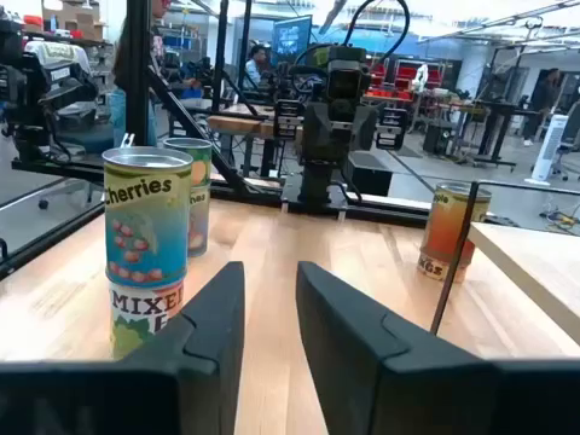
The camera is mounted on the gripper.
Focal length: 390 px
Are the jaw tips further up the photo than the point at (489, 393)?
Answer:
yes
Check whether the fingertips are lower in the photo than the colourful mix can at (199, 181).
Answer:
yes
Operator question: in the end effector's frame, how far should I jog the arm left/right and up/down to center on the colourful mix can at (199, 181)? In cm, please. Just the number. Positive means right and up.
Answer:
-6.2, -7.9
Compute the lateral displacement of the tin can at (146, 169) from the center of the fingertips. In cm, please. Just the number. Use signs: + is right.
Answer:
-7.5
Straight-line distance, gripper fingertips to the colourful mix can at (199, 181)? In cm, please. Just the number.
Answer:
40.8
